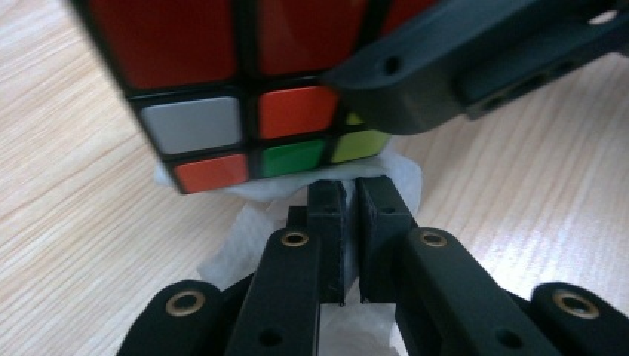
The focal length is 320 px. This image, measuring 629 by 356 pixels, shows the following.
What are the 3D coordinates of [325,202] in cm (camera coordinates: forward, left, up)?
(7.3, -0.2, -0.5)

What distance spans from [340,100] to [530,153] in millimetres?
117

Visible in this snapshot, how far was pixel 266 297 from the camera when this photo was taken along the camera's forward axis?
5.1cm

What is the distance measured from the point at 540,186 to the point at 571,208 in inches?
0.53

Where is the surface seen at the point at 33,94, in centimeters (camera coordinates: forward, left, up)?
(15.0, 13.2, 4.0)

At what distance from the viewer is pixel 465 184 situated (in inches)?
5.13

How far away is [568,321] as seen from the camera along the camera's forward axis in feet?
0.16

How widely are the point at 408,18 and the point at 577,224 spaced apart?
0.12 metres

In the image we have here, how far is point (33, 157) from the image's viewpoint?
0.439ft

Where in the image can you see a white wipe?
(260, 223)

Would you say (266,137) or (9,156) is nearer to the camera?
(266,137)

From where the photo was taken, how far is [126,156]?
0.441 feet

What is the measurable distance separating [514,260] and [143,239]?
0.444ft

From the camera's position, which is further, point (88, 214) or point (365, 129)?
point (88, 214)

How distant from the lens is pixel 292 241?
6.5cm

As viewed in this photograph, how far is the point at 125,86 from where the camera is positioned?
44mm

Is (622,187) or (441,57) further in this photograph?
(622,187)

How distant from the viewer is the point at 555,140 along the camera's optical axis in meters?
0.14
